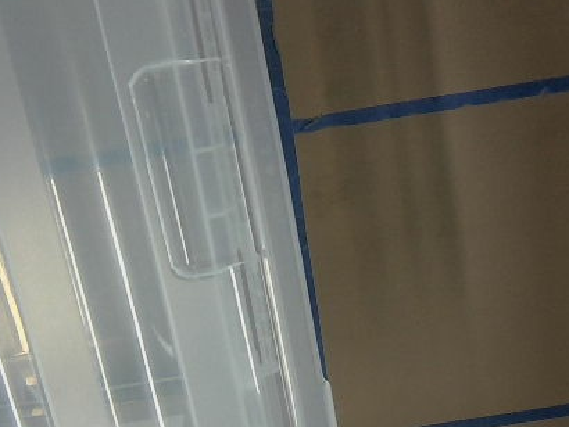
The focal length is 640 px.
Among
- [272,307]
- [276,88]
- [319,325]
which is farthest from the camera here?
[319,325]

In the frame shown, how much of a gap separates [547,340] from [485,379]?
5.4cm

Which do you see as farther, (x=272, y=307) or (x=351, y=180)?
(x=351, y=180)

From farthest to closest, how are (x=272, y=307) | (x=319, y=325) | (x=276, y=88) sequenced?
(x=319, y=325) → (x=276, y=88) → (x=272, y=307)

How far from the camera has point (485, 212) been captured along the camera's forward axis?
0.451m

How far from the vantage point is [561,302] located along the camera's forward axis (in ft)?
1.528

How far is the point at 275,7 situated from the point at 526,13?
164 millimetres

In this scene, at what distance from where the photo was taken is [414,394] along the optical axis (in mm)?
474

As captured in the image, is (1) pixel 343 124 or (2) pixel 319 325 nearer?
(1) pixel 343 124

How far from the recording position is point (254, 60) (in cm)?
25.6

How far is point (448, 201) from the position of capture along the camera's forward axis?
449mm

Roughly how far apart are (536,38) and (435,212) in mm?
132

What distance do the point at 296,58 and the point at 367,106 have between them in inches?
2.22

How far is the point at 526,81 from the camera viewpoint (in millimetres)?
436

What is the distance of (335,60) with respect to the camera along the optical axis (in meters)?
0.429

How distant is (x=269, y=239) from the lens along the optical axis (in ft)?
0.867

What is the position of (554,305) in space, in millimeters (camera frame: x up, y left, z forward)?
(-67, -196, 466)

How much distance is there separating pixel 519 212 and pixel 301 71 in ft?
0.594

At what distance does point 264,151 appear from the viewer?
263 millimetres

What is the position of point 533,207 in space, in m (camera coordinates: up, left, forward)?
(0.004, -0.174, 0.452)

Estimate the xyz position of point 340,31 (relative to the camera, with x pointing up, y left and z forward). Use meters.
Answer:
(0.119, -0.037, 0.426)

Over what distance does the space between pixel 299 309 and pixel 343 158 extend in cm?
19.4
